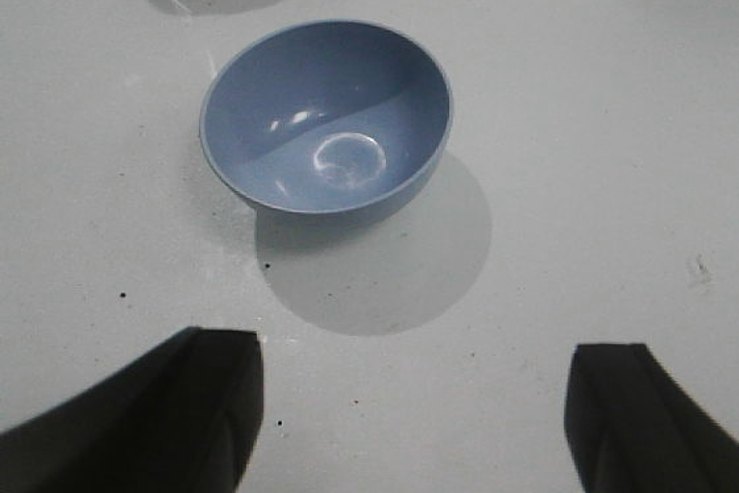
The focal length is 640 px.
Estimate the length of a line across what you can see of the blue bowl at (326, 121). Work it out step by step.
Physical span ≈ 13.4 cm
Edges: (203, 107), (448, 132)
Span in the image = √((448 - 203)² + (132 - 107)²) = 246 px
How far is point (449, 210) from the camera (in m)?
0.38
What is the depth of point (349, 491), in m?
0.30
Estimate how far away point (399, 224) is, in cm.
37.4
